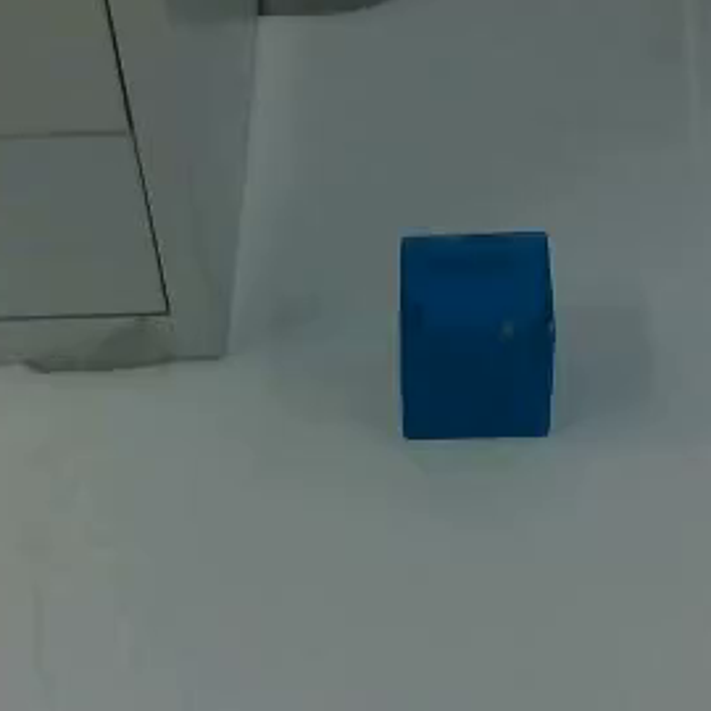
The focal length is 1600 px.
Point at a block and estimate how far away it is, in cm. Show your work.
Location: (477, 333)
Edges: (474, 234), (479, 439)
Size in pixels = √((479 - 474)² + (439 - 234)²) = 205 px
True size ≈ 6.8 cm
Distance from the camera = focal length · true size / size in pixels = 1600 · 6.8 / 205 = 53.1 cm
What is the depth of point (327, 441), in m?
0.550
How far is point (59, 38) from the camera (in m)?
0.479
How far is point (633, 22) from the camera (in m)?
0.700
